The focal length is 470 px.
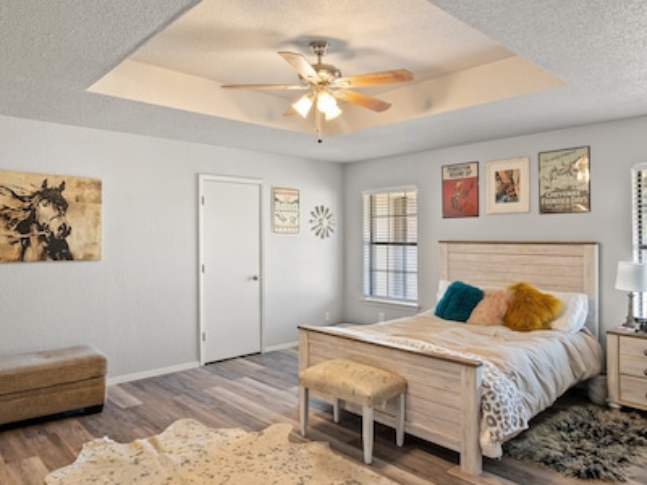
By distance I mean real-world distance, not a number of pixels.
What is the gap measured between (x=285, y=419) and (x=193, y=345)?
185 cm

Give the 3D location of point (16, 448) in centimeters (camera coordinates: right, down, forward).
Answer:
(-207, 139, 320)

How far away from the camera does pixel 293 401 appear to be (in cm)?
406

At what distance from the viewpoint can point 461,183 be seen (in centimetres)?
527

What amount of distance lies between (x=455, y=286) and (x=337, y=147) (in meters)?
2.07

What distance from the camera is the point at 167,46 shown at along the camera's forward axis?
3225 millimetres

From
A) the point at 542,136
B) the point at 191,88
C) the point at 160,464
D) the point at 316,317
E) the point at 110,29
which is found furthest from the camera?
the point at 316,317

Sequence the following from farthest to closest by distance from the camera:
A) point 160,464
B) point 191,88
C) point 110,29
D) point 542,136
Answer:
1. point 542,136
2. point 191,88
3. point 160,464
4. point 110,29

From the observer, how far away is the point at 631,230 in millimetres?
4083

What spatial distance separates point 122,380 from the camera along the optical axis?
4596mm

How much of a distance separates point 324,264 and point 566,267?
3.04 metres

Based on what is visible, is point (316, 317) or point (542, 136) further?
point (316, 317)

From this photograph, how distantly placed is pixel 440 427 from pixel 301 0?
2672mm

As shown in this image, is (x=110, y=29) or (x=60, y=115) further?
(x=60, y=115)

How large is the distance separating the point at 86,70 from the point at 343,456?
2.93m

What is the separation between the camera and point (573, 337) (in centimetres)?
392

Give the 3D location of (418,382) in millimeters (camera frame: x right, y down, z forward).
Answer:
(620, 915, 3114)

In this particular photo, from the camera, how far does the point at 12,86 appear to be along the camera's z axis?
3175 millimetres

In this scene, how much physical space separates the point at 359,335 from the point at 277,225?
2.55 m

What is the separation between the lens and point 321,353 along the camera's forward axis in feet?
12.4

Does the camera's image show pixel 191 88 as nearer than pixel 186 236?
Yes

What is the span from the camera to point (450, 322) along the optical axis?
14.4ft

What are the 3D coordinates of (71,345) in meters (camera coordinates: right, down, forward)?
(-2.27, 0.93, 4.26)
